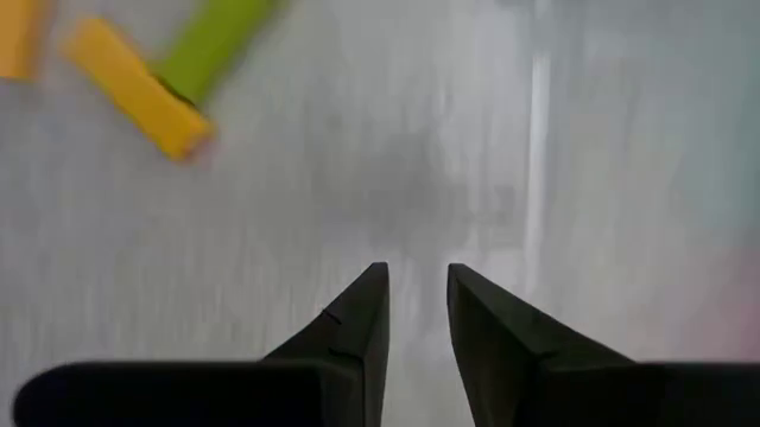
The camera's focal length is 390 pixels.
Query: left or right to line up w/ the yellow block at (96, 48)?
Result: left
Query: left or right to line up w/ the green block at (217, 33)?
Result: left
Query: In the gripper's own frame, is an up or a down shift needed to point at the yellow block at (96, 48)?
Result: up
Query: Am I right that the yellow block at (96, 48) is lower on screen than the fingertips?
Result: no
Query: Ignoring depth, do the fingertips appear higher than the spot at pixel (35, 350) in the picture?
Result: yes
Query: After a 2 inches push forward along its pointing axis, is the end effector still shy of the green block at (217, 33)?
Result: yes
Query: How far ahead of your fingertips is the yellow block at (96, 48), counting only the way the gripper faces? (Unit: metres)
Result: 0.102
